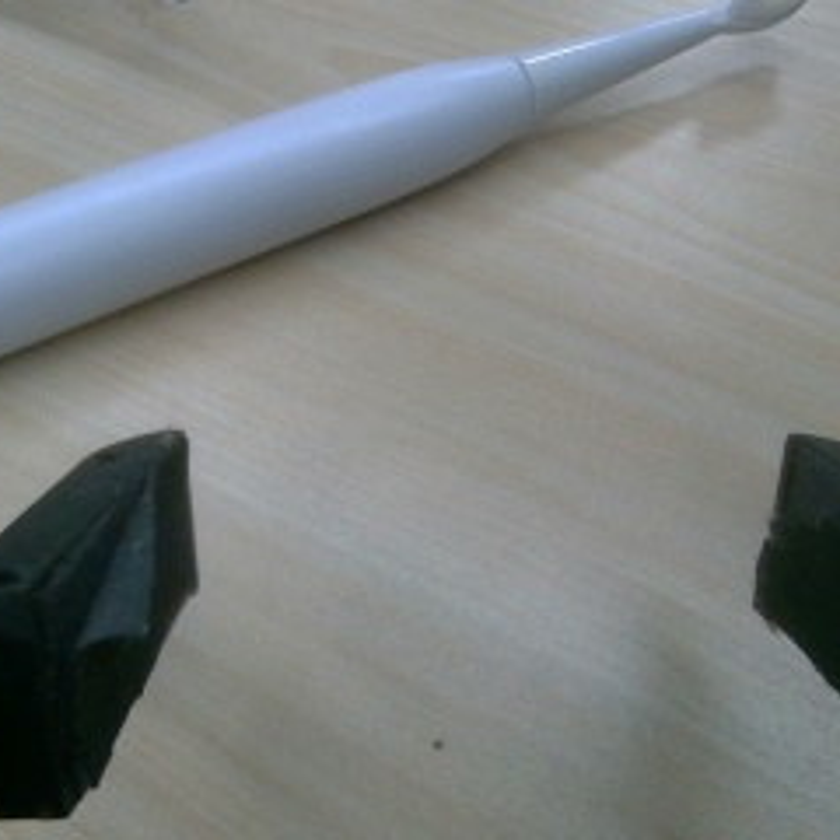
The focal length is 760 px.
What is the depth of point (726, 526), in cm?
13.4
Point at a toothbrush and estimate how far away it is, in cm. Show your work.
Position in the image: (176, 211)
Edges: (269, 113), (311, 232)
Size in the image = √((311 - 269)² + (232 - 113)²) = 126 px
Actual size ≈ 2.5 cm
Distance from the camera = focal length × actual size / size in the image = 760 × 2.5 / 126 = 15.1 cm
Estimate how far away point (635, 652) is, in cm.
12.4
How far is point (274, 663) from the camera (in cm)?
12.3
